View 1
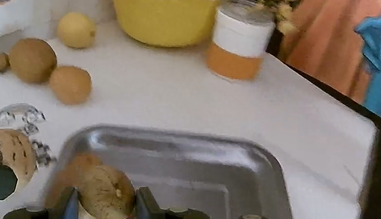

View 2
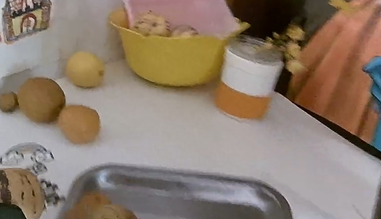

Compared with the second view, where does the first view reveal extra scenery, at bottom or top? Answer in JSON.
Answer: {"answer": "bottom"}
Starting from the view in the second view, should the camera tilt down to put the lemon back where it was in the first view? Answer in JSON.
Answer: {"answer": "yes"}
